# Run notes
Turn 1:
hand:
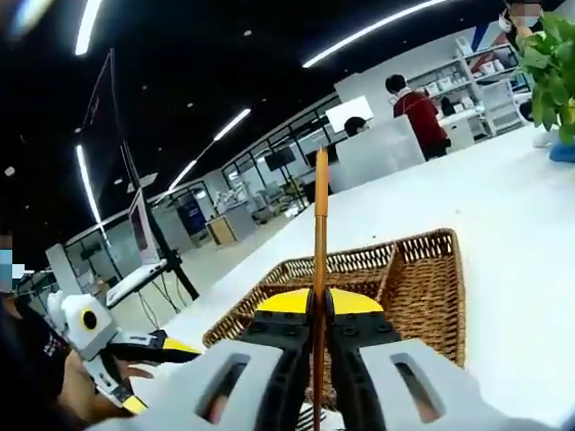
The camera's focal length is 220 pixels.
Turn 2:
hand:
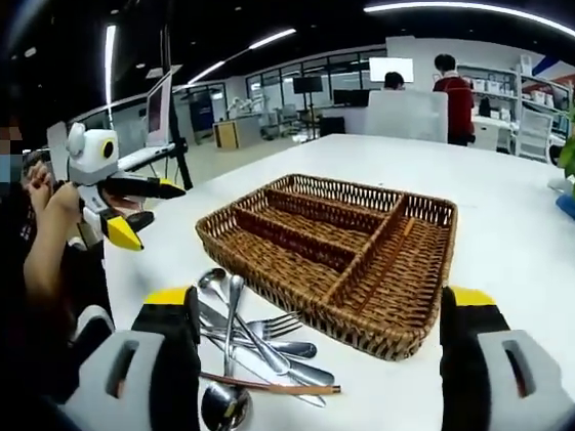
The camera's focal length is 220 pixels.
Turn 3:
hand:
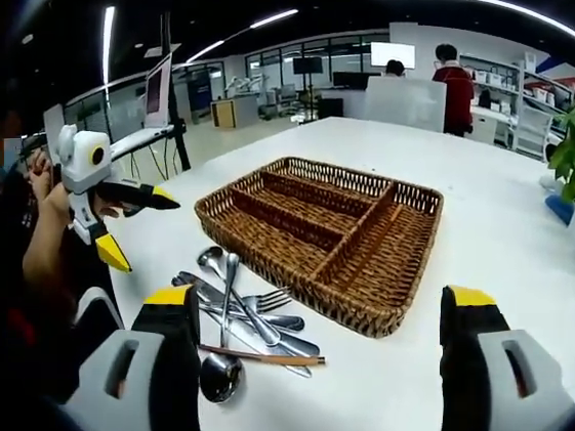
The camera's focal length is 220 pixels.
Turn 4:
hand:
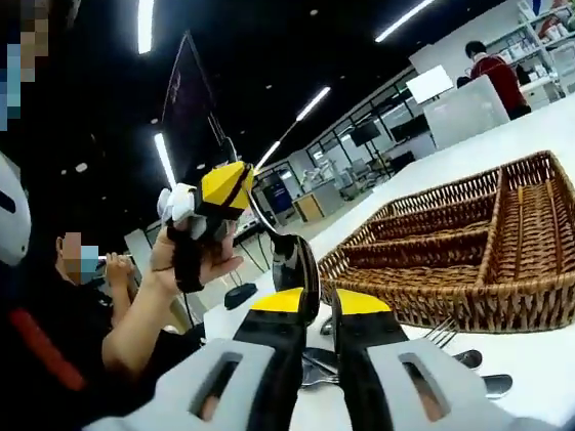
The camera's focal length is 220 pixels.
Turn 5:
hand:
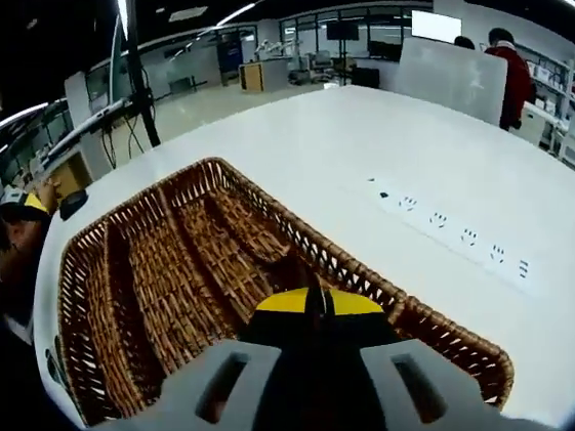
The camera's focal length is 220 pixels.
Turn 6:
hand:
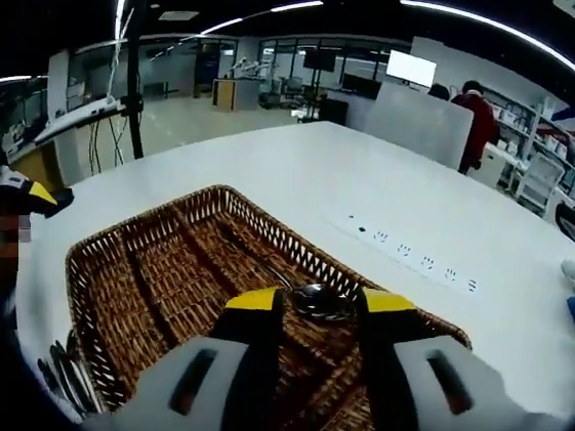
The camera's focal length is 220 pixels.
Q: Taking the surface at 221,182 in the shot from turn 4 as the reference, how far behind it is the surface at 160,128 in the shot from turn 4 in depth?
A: Around 2567 mm.
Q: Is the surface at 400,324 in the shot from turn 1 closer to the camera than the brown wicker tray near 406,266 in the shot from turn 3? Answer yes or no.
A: Yes.
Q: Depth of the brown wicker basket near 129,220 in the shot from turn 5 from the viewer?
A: Around 216 mm.
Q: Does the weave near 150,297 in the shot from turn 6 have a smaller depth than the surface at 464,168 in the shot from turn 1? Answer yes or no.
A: Yes.
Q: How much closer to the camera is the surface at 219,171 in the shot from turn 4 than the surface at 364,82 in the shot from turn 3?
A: 3391 mm.
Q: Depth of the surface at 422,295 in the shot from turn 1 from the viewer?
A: Around 227 mm.
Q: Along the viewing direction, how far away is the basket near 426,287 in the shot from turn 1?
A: Around 235 mm.
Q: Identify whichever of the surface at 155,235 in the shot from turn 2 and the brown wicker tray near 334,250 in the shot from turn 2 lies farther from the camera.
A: The surface at 155,235 in the shot from turn 2.
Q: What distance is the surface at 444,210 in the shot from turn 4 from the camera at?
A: Around 253 mm.
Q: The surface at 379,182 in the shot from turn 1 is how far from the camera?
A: Around 968 mm.
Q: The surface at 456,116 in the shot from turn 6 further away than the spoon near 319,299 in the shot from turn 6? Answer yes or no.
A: Yes.
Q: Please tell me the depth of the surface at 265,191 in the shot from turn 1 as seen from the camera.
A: Around 5391 mm.
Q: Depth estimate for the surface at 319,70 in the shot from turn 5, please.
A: Around 4009 mm.
